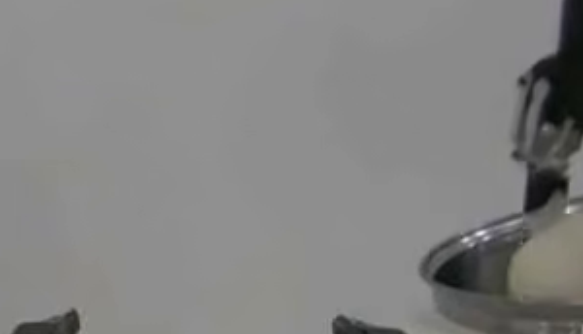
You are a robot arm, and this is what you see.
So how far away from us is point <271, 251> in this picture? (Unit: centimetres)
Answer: It's about 71.7 centimetres away.
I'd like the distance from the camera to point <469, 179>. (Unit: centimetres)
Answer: Somewhere near 73.0 centimetres.
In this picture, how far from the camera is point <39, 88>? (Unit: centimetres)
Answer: 68.2 centimetres or so.
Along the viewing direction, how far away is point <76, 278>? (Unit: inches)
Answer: Somewhere near 27.5 inches.
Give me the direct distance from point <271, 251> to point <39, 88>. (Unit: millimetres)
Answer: About 316 millimetres, straight-line.
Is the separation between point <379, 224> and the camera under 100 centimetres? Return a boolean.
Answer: true
